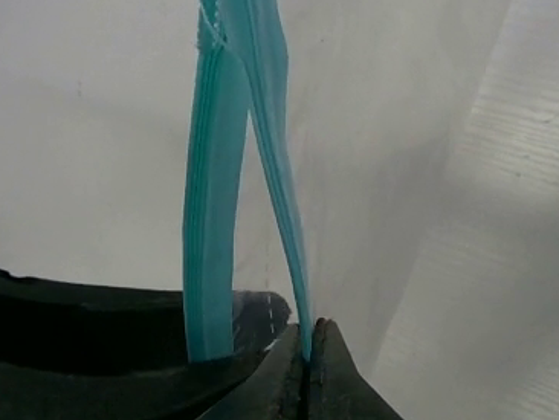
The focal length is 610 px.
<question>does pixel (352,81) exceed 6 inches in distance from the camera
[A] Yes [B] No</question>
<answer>A</answer>
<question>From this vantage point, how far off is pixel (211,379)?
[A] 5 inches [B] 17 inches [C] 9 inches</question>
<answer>A</answer>
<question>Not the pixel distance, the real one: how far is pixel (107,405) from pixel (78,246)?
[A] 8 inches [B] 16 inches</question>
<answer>B</answer>
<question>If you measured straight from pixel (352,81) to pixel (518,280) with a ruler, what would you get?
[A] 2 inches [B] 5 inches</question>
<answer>B</answer>
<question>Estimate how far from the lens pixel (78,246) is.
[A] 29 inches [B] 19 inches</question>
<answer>B</answer>
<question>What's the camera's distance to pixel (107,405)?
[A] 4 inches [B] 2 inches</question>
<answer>A</answer>
